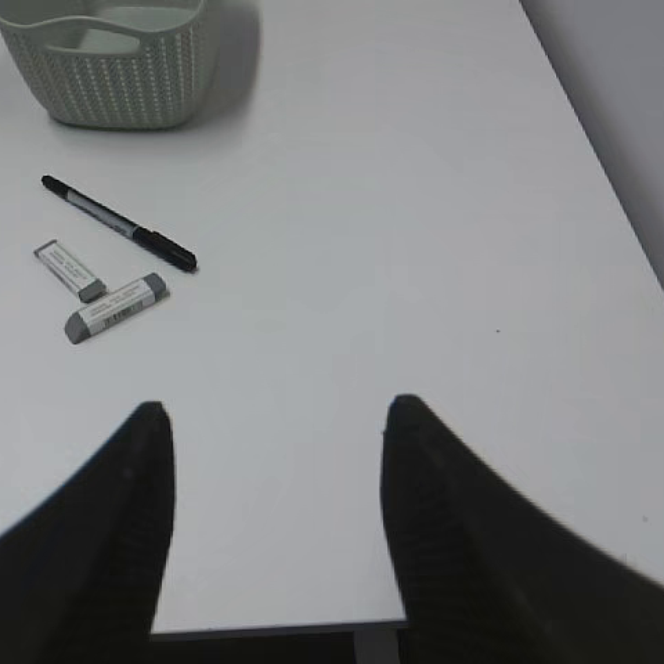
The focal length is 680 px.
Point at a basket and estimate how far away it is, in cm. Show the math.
Pixel: (104, 61)
Edge pixels: (17, 65), (215, 65)
Size in pixels = 215 - 17 = 198 px
Actual size ≈ 13.9 cm
Depth = focal length · actual size / size in pixels = 680 · 13.9 / 198 = 47.7 cm
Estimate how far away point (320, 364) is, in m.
0.398
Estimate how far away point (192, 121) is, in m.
0.534
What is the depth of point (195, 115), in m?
0.538
